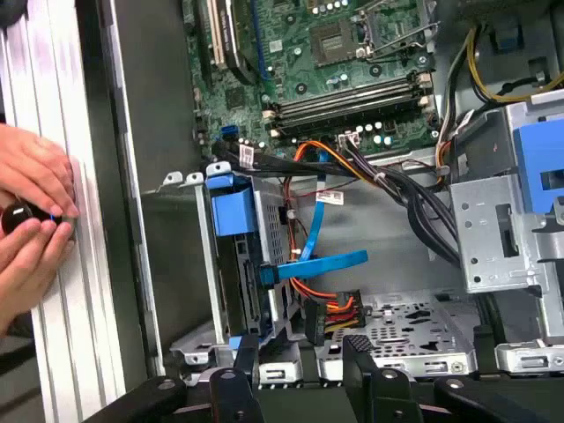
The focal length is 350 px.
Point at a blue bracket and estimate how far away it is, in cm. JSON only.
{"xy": [539, 145], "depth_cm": 17.7}
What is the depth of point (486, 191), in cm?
18.9
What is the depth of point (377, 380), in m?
0.11
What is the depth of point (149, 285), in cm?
23.7
